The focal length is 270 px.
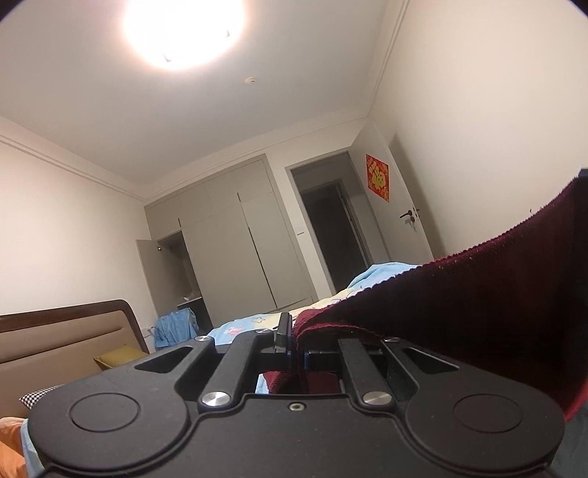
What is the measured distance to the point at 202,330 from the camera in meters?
3.081

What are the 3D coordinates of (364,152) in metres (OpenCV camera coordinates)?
(0.694, -1.062, 2.742)

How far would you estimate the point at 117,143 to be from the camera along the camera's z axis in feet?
7.119

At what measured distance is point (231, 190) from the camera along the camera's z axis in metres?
3.157

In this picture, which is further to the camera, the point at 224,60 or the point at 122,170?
the point at 122,170

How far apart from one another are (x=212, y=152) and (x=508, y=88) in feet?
10.168

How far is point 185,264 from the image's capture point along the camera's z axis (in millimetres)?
3663

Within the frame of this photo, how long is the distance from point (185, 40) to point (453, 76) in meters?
1.847

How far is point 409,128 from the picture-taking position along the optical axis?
2327 mm

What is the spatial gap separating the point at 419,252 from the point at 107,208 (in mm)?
3174

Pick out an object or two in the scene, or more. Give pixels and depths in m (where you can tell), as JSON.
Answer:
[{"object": "dark red knitted garment", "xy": [459, 316]}, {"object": "light blue printed sheet", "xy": [250, 325]}, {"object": "red ornament", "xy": [377, 177], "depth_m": 2.696}, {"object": "brown headboard", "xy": [63, 331]}, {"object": "dark doorway", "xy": [331, 235], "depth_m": 4.522}]

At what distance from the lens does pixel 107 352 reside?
1.477 meters

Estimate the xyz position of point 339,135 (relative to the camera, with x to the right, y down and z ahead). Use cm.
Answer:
(49.3, -143.7, 316.0)

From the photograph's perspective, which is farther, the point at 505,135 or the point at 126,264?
the point at 126,264

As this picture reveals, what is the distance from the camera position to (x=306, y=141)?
3.167 m

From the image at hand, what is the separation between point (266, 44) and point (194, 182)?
76.24 inches

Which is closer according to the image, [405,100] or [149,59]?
[149,59]

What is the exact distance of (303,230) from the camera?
10.188ft
